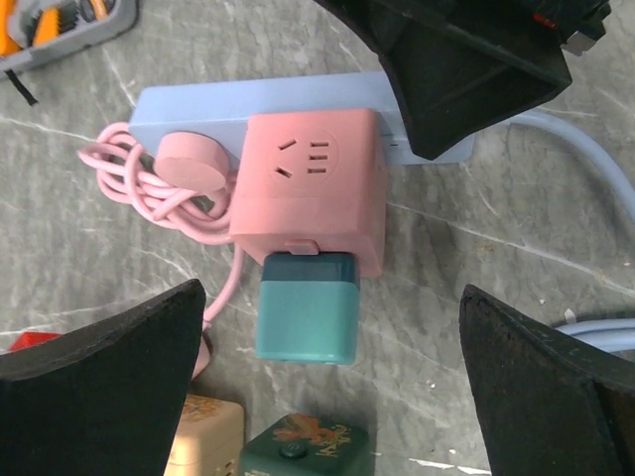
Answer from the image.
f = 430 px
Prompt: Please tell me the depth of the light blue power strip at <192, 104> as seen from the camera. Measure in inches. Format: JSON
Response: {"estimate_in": 8.6}

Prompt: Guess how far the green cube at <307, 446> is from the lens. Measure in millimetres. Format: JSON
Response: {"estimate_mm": 222}

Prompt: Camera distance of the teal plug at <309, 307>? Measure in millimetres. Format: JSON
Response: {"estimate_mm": 175}

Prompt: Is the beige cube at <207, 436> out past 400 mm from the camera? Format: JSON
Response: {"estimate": false}

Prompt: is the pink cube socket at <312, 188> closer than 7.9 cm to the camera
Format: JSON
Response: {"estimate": false}

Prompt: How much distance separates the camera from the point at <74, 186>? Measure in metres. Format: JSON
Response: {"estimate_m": 0.377}

